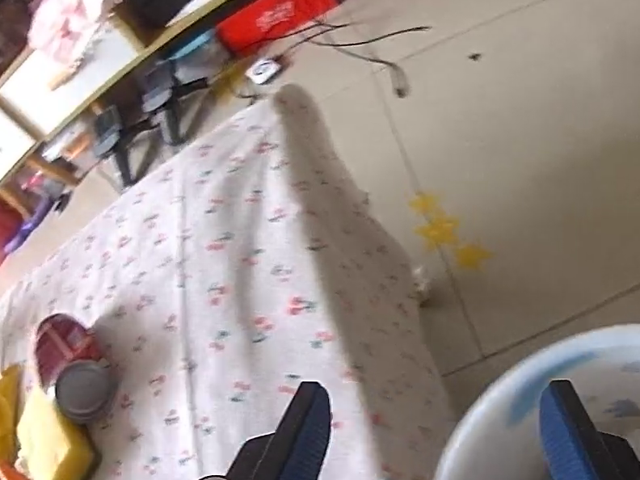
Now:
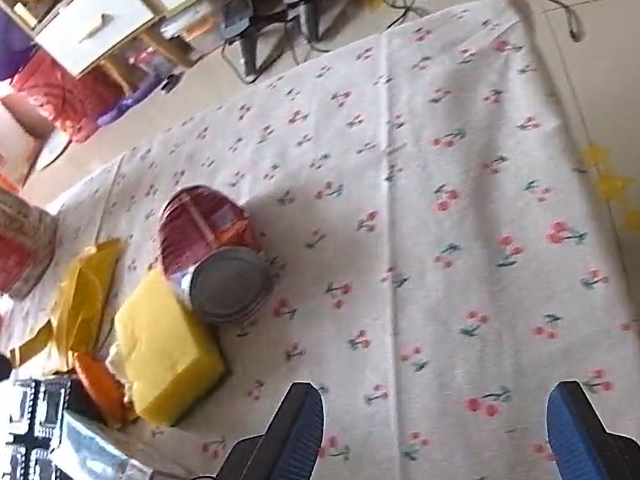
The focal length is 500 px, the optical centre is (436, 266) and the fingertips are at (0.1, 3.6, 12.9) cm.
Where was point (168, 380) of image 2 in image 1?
[54, 470]
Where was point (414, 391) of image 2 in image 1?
[206, 451]
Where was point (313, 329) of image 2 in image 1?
[144, 414]
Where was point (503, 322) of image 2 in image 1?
[259, 387]
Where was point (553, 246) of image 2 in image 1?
[293, 318]
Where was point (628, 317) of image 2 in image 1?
[348, 366]
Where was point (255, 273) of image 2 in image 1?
[101, 378]
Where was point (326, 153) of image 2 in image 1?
[142, 271]
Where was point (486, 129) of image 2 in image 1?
[247, 228]
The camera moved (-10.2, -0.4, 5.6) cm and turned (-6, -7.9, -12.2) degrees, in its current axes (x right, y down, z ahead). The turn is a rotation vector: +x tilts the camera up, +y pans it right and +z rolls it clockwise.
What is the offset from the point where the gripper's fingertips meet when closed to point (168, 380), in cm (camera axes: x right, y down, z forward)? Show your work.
Same point in image 1: (54, 470)
Lens distortion: too large to triangulate
Depth by eye: about 24.0 cm
Right of the camera: about -14.6 cm
Down from the camera: about 6.2 cm
Offset = (right, down, depth) - fingertips = (-14.6, 6.2, 24.0) - (0.1, 3.6, 12.9) = (-14.7, 2.6, 11.1) cm
Between the fingers? no
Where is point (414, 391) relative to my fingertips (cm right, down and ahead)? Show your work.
Same point in image 1: (206, 451)
Lens distortion: too large to triangulate
Depth by eye: about 22.0 cm
Right of the camera = (x - centre x) * depth / focal length = (414 - 436) * 22.0 / 500 = -1.0 cm
Down from the camera = (y - centre y) * depth / focal length = (391 - 266) * 22.0 / 500 = 5.5 cm
Offset = (right, down, depth) - fingertips = (-1.0, 5.5, 22.0) - (0.1, 3.6, 12.9) = (-1.1, 1.9, 9.1) cm
Between the fingers? no
